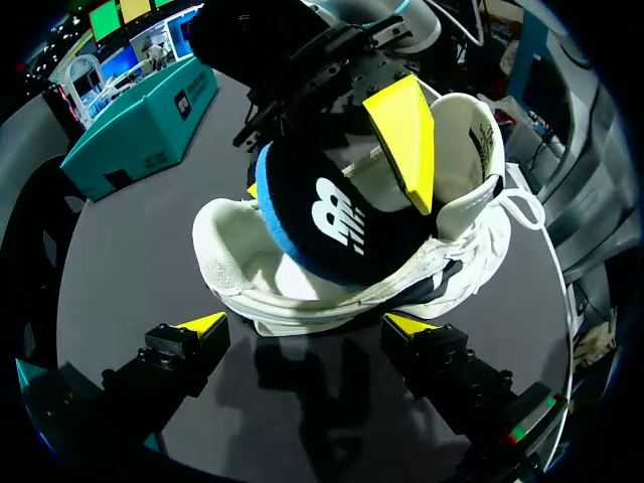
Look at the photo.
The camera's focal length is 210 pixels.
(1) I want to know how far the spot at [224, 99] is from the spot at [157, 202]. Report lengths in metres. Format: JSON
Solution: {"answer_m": 0.334}
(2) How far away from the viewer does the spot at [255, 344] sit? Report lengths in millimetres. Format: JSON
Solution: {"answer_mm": 172}
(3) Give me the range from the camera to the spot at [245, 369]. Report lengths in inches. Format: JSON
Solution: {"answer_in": 6.3}
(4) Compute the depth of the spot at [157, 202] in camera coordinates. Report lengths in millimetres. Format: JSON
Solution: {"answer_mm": 259}
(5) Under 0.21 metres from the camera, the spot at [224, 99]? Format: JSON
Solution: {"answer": false}
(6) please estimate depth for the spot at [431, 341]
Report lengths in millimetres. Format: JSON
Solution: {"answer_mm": 65}
